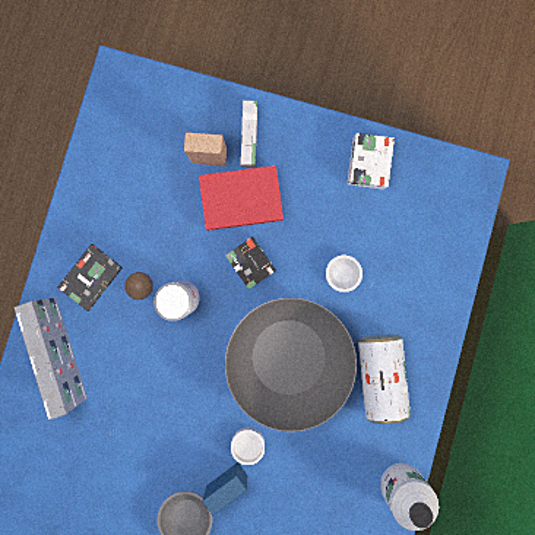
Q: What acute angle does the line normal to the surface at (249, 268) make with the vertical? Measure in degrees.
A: ~0 degrees
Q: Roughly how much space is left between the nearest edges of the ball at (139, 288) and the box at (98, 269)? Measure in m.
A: ~0.02 m
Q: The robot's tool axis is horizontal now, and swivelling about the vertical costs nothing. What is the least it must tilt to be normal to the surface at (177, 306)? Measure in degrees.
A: ~89 degrees
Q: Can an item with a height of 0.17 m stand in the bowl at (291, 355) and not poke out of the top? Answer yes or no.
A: no
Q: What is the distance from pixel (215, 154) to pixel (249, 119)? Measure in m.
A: ~0.12 m
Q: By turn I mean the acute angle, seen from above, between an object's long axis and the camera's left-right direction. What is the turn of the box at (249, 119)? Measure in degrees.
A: ~88 degrees
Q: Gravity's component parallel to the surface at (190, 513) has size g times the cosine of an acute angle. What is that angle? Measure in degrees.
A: ~89 degrees
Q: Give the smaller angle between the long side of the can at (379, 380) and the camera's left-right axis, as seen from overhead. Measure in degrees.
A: ~85 degrees
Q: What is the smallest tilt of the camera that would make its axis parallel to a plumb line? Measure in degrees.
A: ~0 degrees
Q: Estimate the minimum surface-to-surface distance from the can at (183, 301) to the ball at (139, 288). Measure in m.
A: ~0.02 m
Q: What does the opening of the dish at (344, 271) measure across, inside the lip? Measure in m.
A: ~0.05 m
